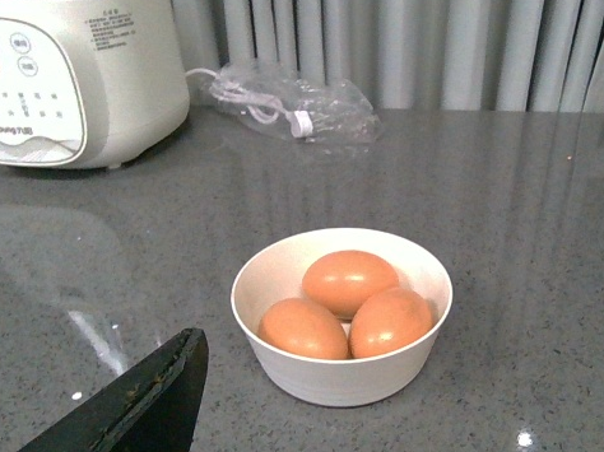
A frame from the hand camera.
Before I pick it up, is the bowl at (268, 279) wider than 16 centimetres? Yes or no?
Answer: no
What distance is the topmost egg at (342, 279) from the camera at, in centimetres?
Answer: Its depth is about 29.3 centimetres.
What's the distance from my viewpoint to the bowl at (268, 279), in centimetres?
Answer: Roughly 29.8 centimetres.
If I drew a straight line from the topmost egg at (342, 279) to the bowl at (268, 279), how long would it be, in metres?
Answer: The distance is about 0.044 metres.
